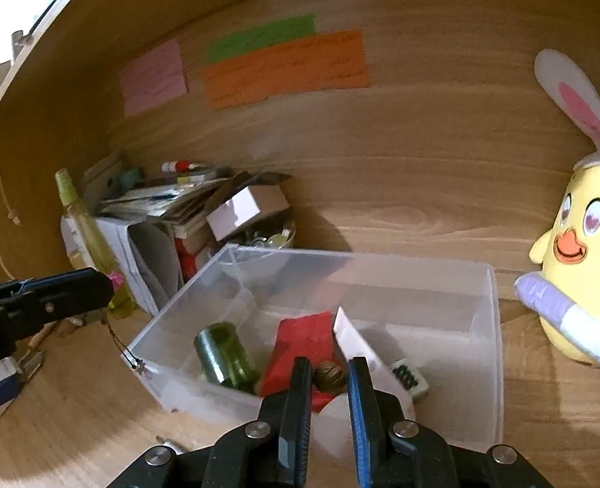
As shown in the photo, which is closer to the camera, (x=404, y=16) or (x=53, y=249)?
(x=404, y=16)

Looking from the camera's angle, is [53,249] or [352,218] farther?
[53,249]

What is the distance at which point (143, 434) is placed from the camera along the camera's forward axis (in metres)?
0.228

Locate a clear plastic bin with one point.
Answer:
[483,339]

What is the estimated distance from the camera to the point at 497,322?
175 millimetres

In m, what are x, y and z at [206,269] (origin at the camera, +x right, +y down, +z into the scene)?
(-0.090, 0.023, 0.300)

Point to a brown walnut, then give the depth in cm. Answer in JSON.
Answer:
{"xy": [330, 376], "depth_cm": 11.9}

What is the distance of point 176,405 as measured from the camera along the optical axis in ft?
0.794

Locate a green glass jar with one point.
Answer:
[225, 354]

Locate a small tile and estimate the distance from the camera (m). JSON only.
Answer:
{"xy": [410, 378], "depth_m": 0.213}

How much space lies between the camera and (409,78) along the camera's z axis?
0.916 ft

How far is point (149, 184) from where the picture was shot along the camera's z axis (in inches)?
16.65

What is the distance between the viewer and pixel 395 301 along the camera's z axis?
0.279 metres

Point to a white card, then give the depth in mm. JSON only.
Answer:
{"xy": [358, 341], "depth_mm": 245}

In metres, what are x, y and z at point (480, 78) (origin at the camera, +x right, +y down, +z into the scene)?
(0.167, -0.168, 0.246)

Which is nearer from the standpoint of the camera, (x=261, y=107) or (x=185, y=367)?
(x=185, y=367)

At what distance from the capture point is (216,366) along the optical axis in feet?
0.767

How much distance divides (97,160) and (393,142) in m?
0.494

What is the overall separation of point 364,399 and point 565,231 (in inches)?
9.13

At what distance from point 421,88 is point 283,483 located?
33.0cm

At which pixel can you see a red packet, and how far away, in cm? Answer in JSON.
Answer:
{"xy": [303, 341], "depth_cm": 28.0}

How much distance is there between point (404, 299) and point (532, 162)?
19.9cm

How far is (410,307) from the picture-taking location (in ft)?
0.906
